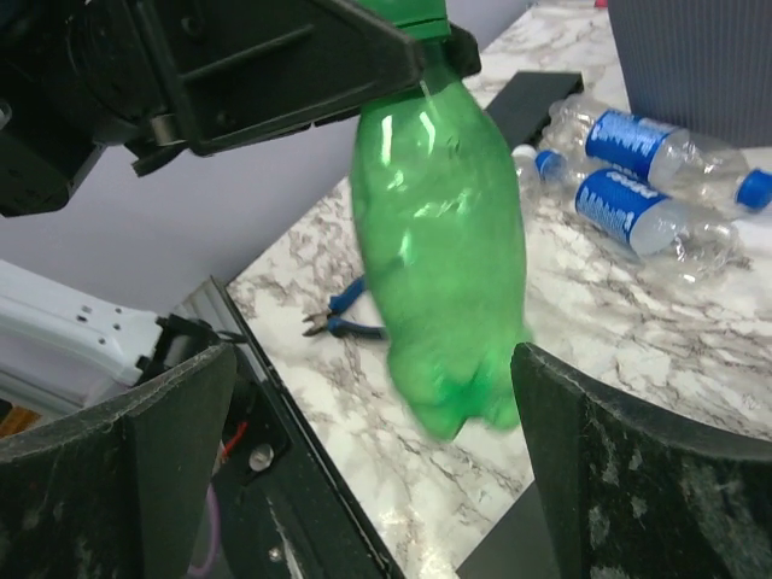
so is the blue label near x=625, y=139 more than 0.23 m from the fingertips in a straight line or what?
Yes

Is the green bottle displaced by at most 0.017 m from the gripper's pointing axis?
No

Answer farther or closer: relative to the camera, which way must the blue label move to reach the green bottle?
closer

